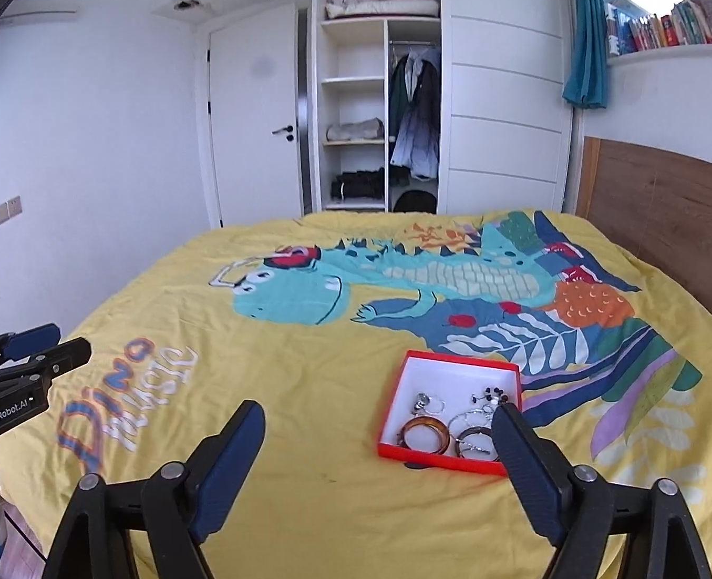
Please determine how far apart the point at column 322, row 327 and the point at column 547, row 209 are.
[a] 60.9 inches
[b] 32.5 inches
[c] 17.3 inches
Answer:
[a] 60.9 inches
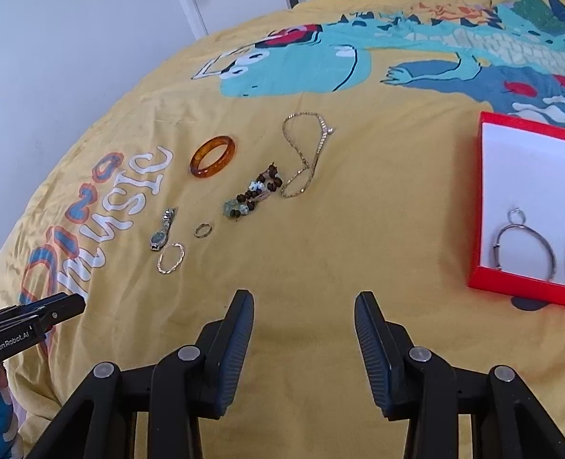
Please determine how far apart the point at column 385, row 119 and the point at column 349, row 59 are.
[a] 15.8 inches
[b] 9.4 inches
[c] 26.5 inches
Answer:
[b] 9.4 inches
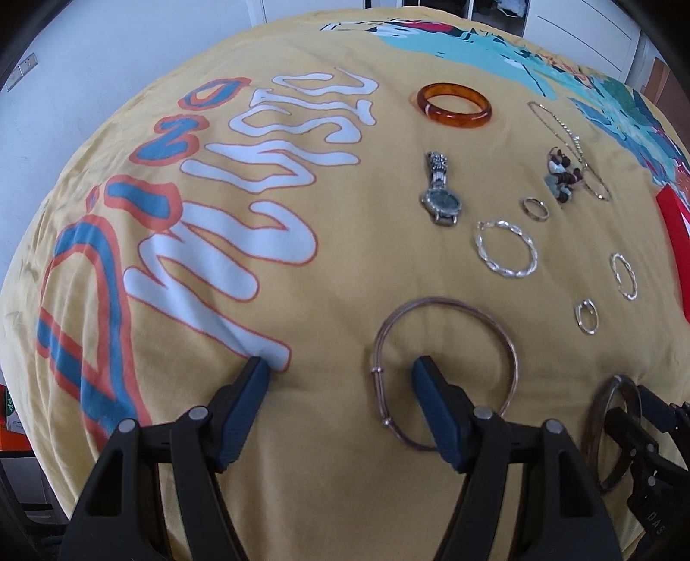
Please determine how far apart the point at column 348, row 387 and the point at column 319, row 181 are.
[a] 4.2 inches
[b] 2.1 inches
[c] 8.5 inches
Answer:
[a] 4.2 inches
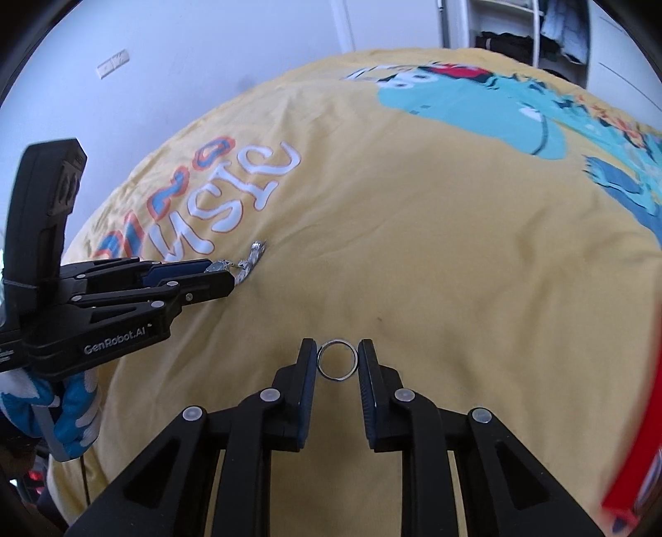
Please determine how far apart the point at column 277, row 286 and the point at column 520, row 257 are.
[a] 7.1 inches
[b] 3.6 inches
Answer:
[a] 7.1 inches
